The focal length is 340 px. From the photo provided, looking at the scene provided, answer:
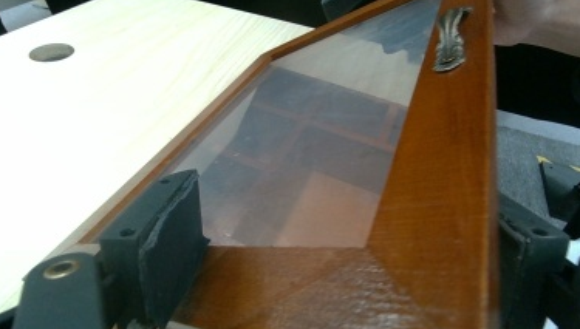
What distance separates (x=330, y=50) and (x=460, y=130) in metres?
0.22

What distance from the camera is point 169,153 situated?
251 mm

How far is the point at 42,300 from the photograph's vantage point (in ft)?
0.18

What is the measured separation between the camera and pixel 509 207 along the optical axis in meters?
0.08

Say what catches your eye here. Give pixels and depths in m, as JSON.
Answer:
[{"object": "brass handle", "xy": [449, 37], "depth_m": 0.139}]

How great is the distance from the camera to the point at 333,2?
29.3 centimetres

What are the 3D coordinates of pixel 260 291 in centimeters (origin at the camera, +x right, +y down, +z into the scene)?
(-0.7, 3.0, 7.8)

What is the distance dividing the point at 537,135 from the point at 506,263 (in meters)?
1.68

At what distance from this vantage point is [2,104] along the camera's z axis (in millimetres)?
335

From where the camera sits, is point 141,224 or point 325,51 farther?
point 325,51

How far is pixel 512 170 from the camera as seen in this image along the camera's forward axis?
1.25 metres

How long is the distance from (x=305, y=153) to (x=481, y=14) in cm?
9.9

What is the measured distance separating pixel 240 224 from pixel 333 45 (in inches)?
7.83

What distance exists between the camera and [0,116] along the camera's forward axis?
32.3cm

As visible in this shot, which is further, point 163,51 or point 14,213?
point 163,51

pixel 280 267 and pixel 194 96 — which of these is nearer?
pixel 280 267

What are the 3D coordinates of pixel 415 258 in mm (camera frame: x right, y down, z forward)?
(24, 18, 64)

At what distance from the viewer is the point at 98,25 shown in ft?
1.57
